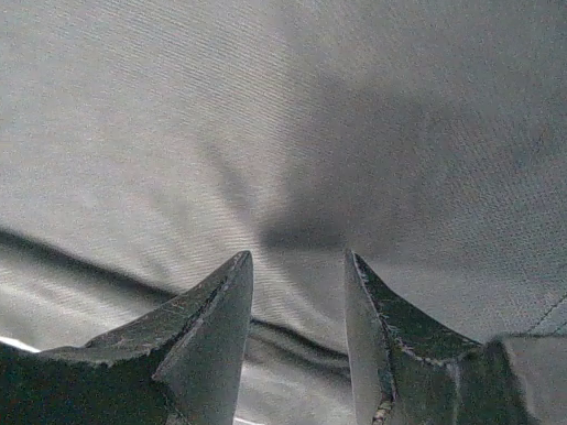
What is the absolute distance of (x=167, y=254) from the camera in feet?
0.59

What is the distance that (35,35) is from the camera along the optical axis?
0.420ft

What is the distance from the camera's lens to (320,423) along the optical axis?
0.25m

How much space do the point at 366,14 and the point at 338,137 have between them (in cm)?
3.4

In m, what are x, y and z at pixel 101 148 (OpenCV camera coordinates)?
(-0.061, -0.022, 0.150)

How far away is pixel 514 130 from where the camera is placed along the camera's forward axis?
0.11 m

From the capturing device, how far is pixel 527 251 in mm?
135

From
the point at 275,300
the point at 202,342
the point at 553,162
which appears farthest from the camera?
the point at 275,300

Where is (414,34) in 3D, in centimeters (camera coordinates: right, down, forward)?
(3.1, -4.3, 10.1)

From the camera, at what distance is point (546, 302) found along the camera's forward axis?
0.15m

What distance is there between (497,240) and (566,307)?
0.136 ft

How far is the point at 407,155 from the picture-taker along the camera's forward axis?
0.12 metres

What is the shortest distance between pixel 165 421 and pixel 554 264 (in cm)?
12.7

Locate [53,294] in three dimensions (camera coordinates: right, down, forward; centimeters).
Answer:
(-11.0, 3.9, 21.4)

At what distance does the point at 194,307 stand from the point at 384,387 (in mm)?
47

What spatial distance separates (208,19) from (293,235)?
75mm

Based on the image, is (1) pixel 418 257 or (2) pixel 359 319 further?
(1) pixel 418 257

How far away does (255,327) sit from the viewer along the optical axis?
0.20 meters

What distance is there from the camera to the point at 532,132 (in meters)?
0.11

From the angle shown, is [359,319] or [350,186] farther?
[350,186]

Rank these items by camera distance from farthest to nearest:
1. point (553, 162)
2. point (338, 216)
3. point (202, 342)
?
1. point (338, 216)
2. point (553, 162)
3. point (202, 342)

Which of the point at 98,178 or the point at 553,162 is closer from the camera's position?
the point at 553,162

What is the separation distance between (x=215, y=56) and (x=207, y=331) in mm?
72
